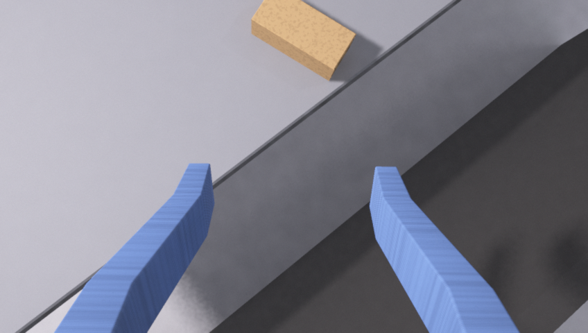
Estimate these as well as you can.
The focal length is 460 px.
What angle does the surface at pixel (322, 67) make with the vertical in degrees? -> 0 degrees
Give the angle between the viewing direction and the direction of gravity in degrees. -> 9 degrees
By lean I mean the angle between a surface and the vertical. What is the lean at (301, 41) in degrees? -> 90 degrees
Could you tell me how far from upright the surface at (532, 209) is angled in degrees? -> 0 degrees
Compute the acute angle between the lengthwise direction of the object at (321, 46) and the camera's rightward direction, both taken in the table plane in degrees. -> 31 degrees
